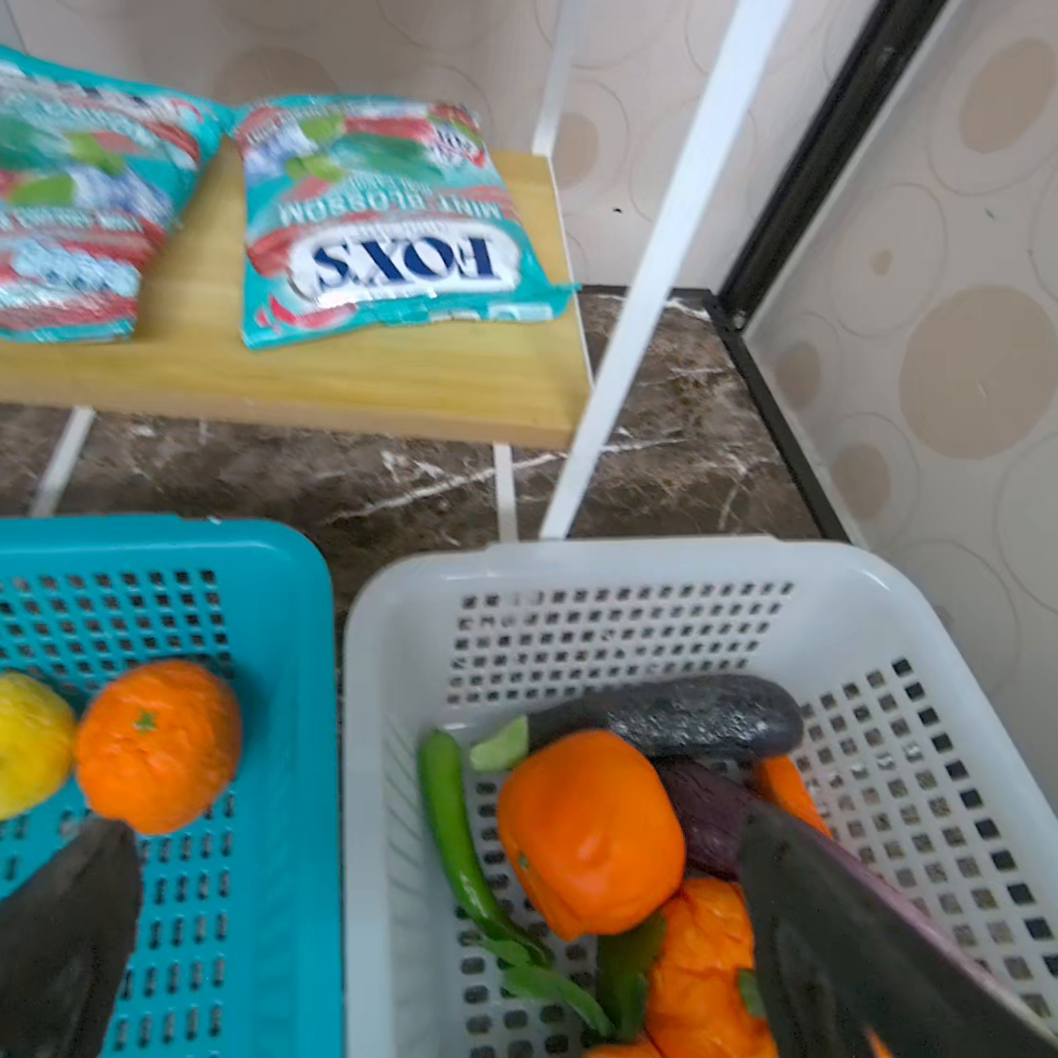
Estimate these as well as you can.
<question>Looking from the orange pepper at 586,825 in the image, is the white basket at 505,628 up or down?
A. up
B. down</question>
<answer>A. up</answer>
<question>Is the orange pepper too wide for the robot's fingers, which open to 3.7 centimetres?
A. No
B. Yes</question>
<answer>B. Yes</answer>
